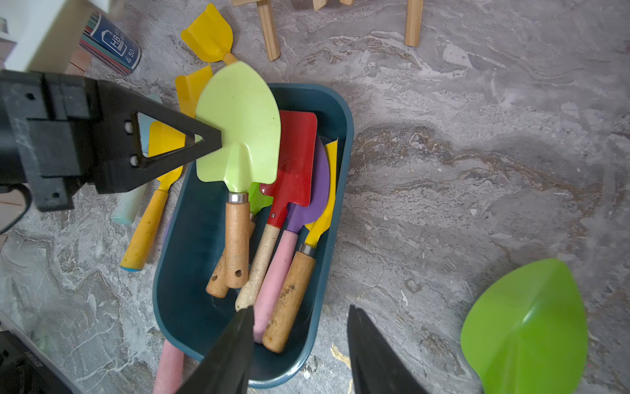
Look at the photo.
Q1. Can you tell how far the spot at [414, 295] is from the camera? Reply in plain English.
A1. From where the picture was taken, the spot at [414, 295] is about 8.1 in away.

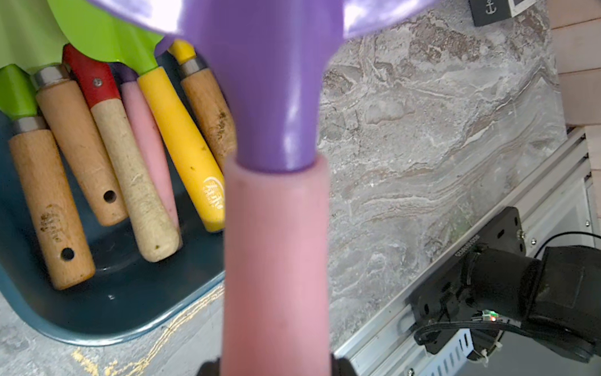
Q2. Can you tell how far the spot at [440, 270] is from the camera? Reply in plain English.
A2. From where the picture was taken, the spot at [440, 270] is about 16.8 in away.

